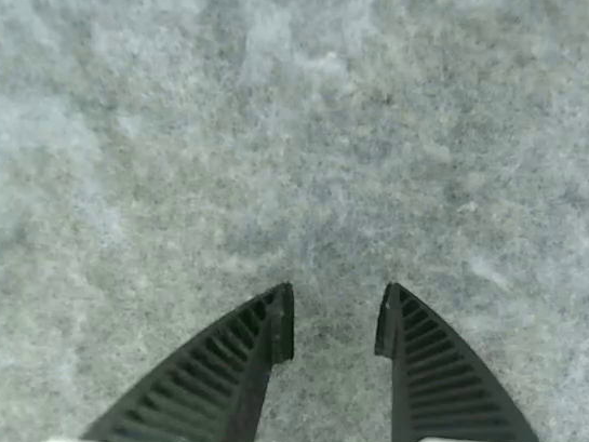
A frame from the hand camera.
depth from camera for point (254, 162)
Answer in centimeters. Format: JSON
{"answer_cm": 13.0}

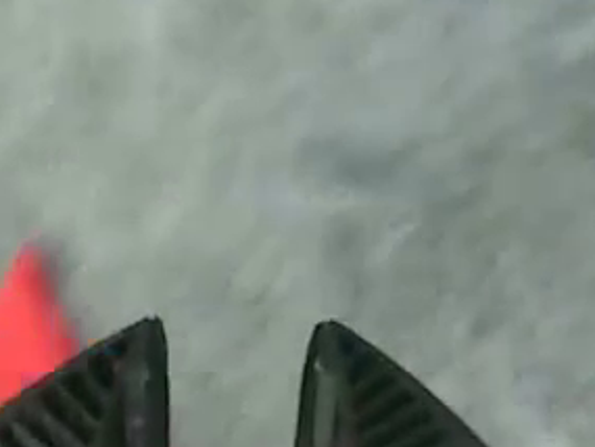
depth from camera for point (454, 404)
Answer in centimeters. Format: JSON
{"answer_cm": 17.8}

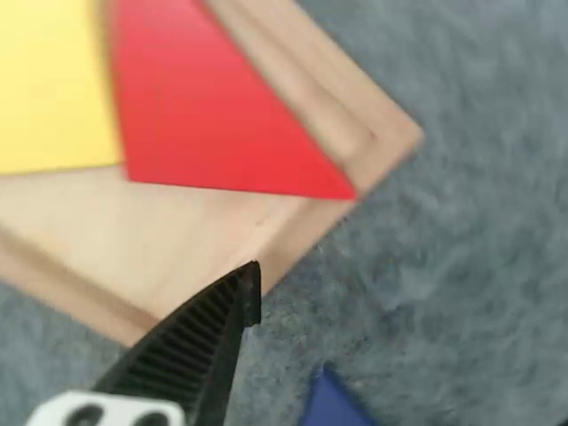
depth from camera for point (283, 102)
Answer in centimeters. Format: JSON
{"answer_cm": 13.0}

